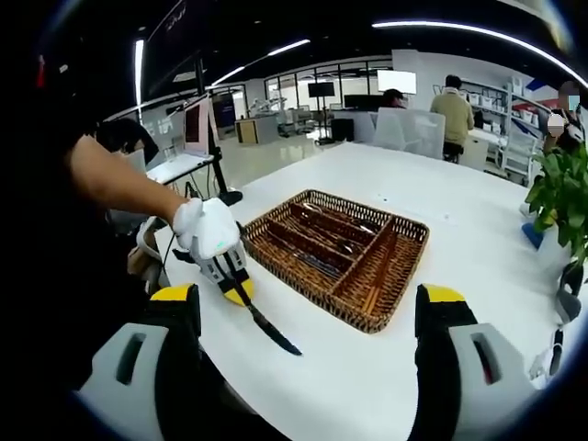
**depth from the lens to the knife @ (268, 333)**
I'd say 0.258 m.

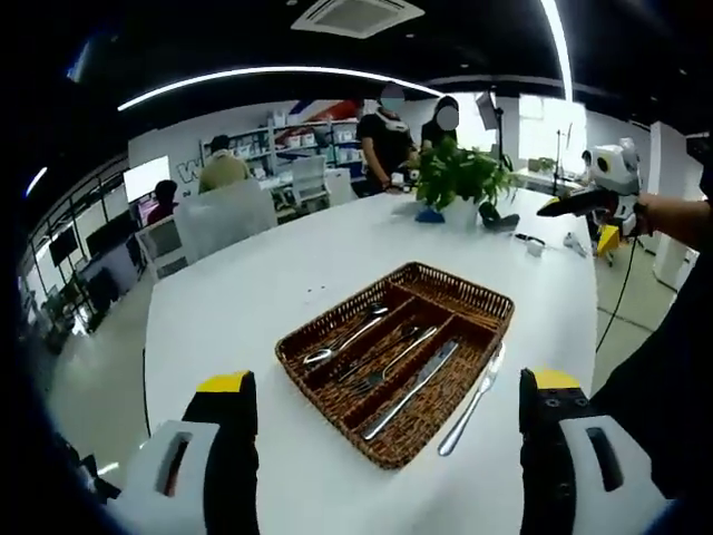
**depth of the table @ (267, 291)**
I'd say 0.544 m.

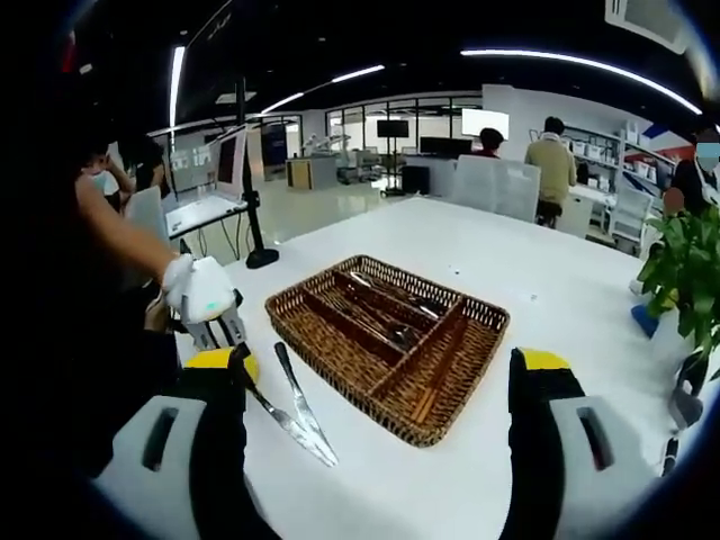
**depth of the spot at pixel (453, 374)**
I'd say 0.298 m.

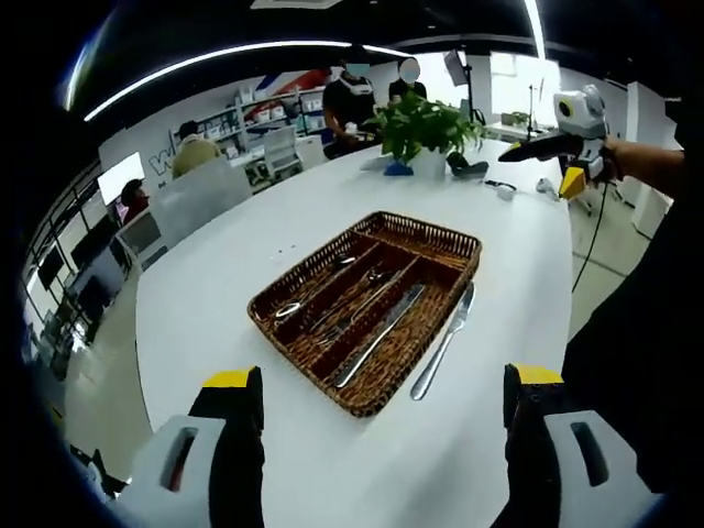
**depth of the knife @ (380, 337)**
I'd say 0.316 m.

